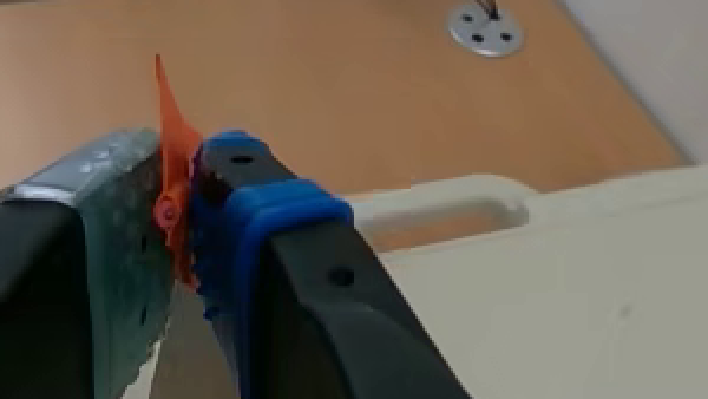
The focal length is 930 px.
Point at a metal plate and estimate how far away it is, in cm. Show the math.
Position in the image: (487, 34)
Edges: (450, 25), (523, 37)
Apparent size = sqrt((523 - 450)^2 + (37 - 25)^2) = 74 px
Actual size ≈ 7.1 cm
Distance from the camera = focal length * actual size / apparent size = 930 * 7.1 / 74 = 89.2 cm
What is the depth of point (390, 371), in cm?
7.5
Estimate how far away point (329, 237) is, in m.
0.100
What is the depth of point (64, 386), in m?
0.100
